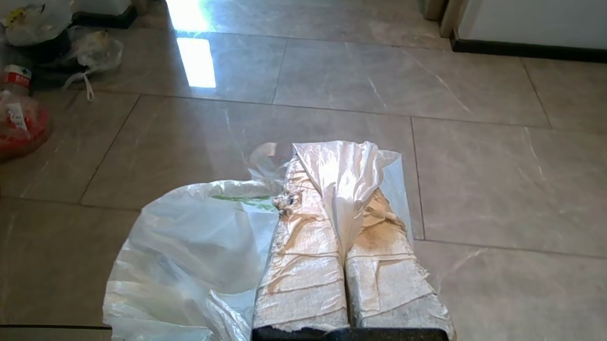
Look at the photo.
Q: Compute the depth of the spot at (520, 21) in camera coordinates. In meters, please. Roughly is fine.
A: 1.23 meters.
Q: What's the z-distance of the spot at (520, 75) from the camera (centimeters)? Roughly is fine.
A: 125 centimeters.
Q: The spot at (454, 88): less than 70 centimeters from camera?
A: No.
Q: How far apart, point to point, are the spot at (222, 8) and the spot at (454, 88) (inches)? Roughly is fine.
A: 37 inches.
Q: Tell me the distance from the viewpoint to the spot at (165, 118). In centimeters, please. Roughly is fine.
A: 107 centimeters.
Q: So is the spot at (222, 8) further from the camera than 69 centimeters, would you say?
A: Yes.
